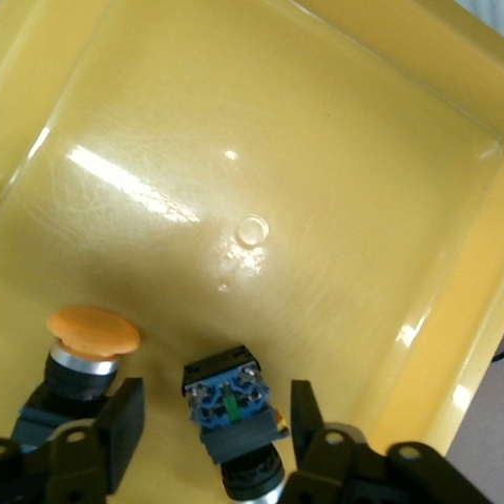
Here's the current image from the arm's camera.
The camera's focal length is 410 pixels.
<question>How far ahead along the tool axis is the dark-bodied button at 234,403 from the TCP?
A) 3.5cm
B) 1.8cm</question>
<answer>B</answer>
